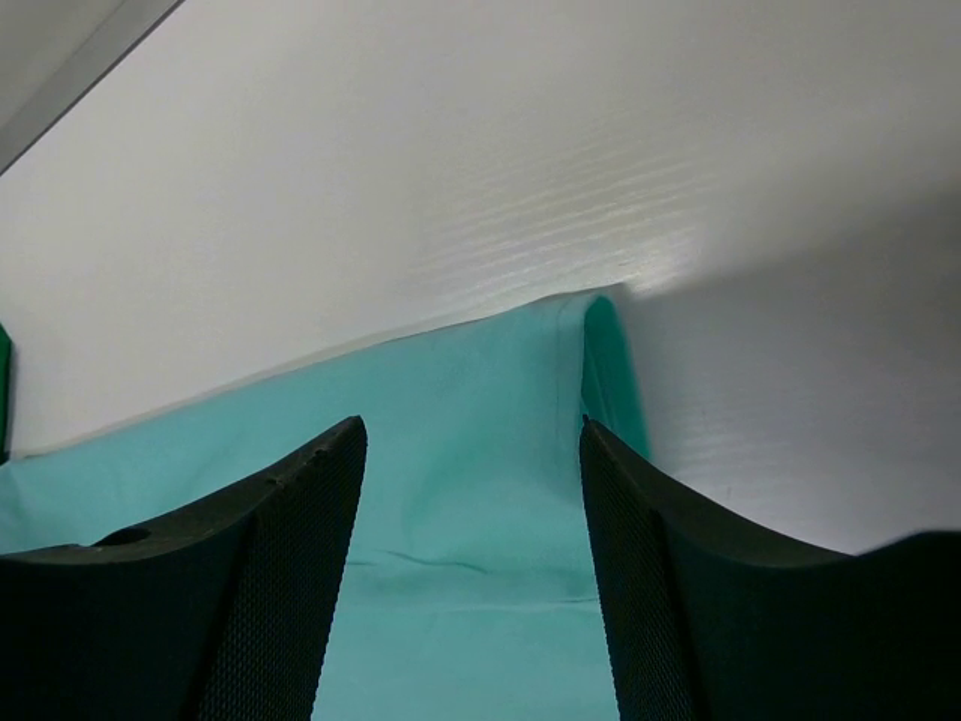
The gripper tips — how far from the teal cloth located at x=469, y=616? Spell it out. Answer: Five inches
